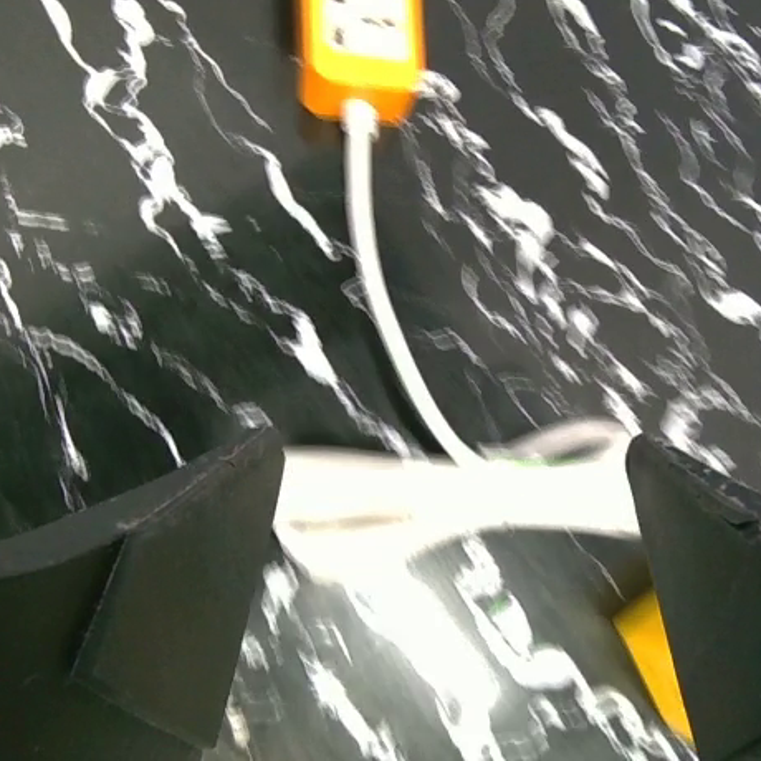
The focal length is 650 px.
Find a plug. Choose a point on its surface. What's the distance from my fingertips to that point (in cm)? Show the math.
Where the fingertips would meet: at (455, 453), depth ≈ 14.9 cm
Plug: at (359, 42), depth ≈ 27.8 cm
Ahead = object depth - fingertip depth = 27.8 - 14.9 = 12.9 cm
Right of the fingertips ≈ -4.3 cm
Down from the fingertips ≈ -16.1 cm
Distance = √(ahead² + right² + down²) = √(12.9² + (-4.3)² + (-16.1)²) = 21.1 cm
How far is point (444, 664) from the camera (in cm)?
28.7
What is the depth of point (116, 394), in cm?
25.6
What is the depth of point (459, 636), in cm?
29.1
